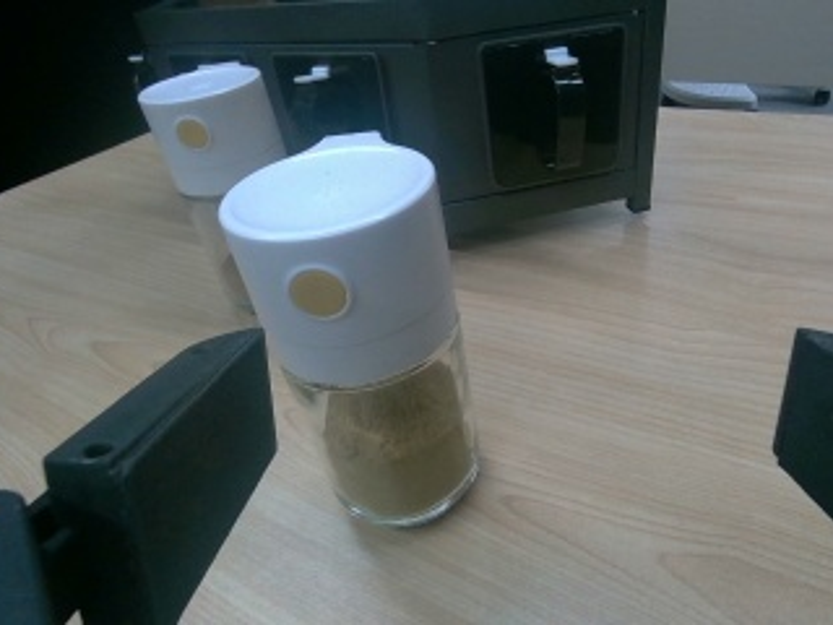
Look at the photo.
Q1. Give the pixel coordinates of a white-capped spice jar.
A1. (357,324)

